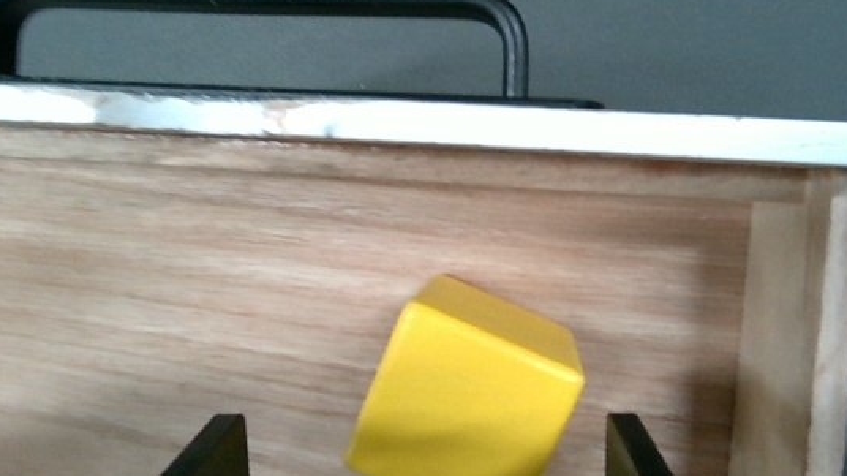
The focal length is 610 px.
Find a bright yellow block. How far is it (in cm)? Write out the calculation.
Position in the image: (470, 405)
Opposite edges: (380, 363), (556, 443)
Span in pixels = sqrt((556 - 380)^2 + (443 - 363)^2) = 193 px
Real span ≈ 4.9 cm
Distance = focal length * real span / span in pixels = 610 * 4.9 / 193 = 15.5 cm
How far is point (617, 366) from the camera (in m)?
0.20
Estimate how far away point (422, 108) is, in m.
0.13
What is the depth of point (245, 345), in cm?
21.0
